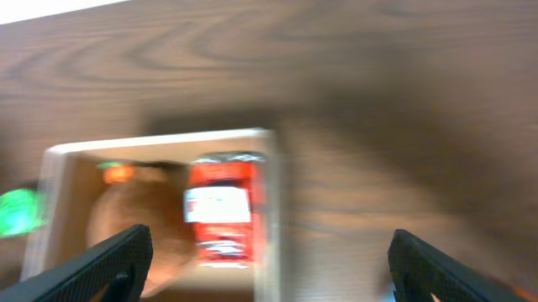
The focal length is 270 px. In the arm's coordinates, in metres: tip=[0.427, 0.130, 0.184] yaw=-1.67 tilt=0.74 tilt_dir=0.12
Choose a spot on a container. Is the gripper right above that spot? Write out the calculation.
Container: at (73, 185)
Going straight down, the gripper lands at: (304, 237)
Gap right in the picture ≈ -0.199 m
Gap up in the picture ≈ 0.043 m
Picture right, in the arm's axes = (cos(yaw), sin(yaw)) = (cos(-1.67), sin(-1.67)) = (-0.099, -0.995)
Picture up, in the arm's axes = (-sin(yaw), cos(yaw)) = (0.995, -0.099)
Move = gap right × picture right + gap up × picture up = -0.199 × (-0.099, -0.995) + 0.043 × (0.995, -0.099) = (0.062, 0.194) m
New position = tip + move = (0.427, 0.130) + (0.062, 0.194) = (0.489, 0.324) m
Length of the move = √(0.062² + 0.194²) = 0.204 m
Lined up (within 0.02 m)? 0.204 ≥ 0.02, so no
